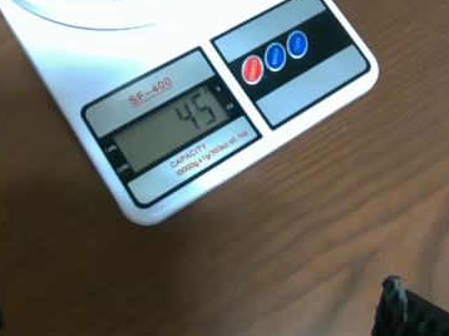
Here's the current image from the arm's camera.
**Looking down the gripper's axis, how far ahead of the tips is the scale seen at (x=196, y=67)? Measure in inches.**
5.0 inches.

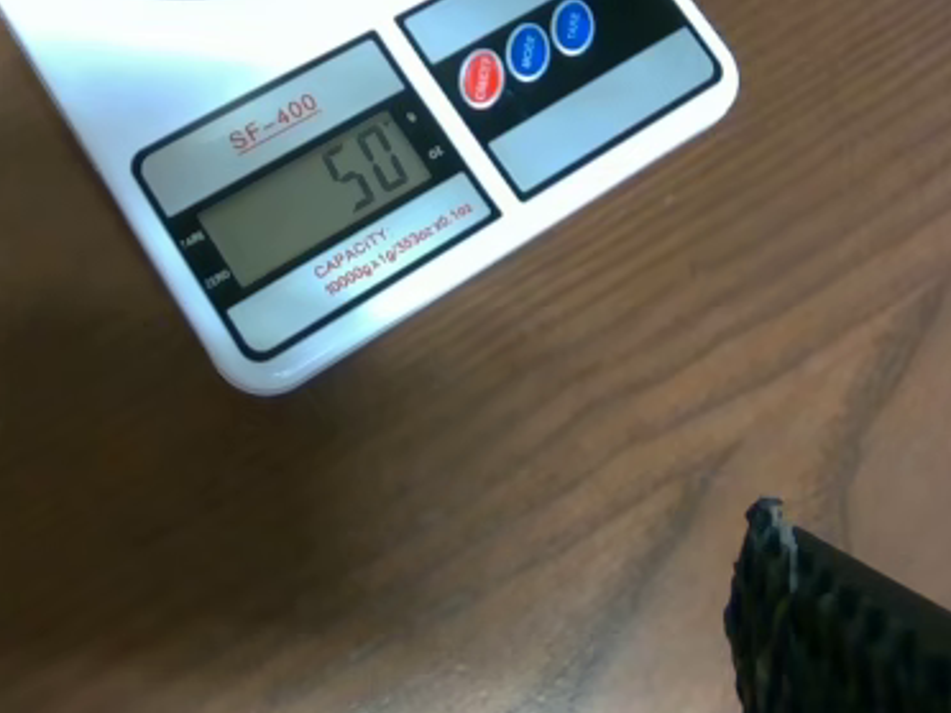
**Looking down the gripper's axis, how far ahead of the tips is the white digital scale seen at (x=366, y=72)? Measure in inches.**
5.0 inches.

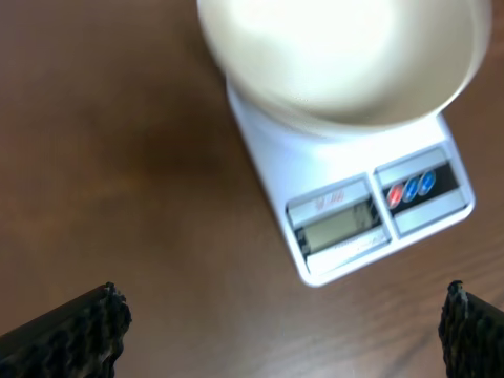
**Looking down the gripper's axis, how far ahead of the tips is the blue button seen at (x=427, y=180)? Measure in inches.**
6.8 inches.

